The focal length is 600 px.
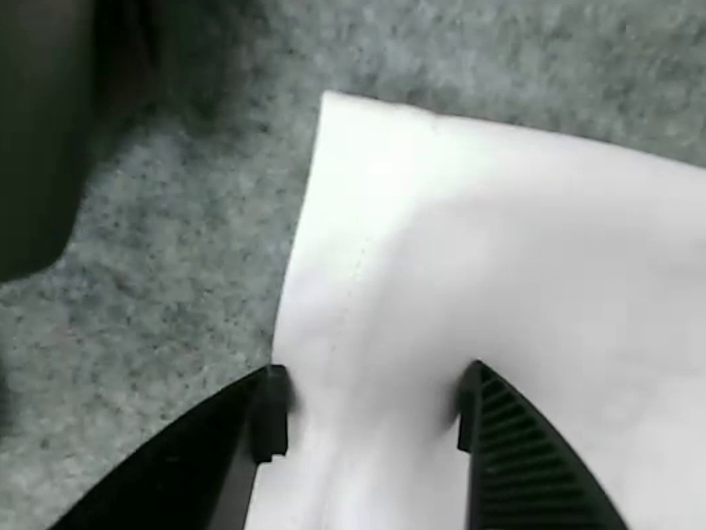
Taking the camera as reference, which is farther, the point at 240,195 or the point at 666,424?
the point at 666,424

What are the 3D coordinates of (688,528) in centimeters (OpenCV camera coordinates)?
(7.4, 5.8, 13.8)

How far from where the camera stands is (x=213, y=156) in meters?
0.107

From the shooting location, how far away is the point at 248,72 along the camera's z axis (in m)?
0.104

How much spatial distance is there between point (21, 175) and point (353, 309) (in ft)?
0.220

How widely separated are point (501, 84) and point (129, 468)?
0.089 m

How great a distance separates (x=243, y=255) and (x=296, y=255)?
1.0 centimetres

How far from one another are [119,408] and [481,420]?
0.070 m

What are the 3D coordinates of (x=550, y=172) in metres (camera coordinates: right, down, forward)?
(0.035, -0.017, 0.112)

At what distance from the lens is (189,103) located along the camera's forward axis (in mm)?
105

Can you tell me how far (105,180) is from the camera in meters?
0.107

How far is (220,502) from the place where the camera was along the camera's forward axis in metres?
0.089

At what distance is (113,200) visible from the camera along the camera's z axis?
0.108m

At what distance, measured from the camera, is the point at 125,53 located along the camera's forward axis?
3.13 inches

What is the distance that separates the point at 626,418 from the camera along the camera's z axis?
0.418ft

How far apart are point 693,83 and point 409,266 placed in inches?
2.35

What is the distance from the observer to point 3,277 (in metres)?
0.064

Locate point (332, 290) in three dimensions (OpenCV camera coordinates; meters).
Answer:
(-0.004, 0.005, 0.114)

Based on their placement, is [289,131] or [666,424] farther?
[666,424]
